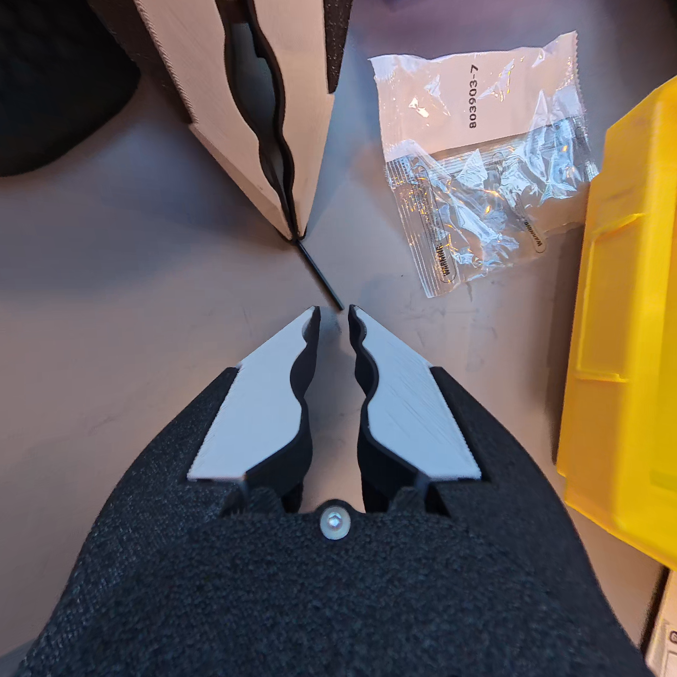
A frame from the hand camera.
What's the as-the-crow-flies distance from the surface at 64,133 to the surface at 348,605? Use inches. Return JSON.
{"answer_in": 9.2}

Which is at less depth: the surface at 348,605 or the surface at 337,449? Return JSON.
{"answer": "surface at 348,605"}

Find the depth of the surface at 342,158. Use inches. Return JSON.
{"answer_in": 6.7}

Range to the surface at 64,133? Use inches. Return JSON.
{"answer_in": 5.9}

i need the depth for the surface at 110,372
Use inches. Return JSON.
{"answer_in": 5.9}

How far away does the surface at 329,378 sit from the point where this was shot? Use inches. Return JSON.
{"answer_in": 6.3}

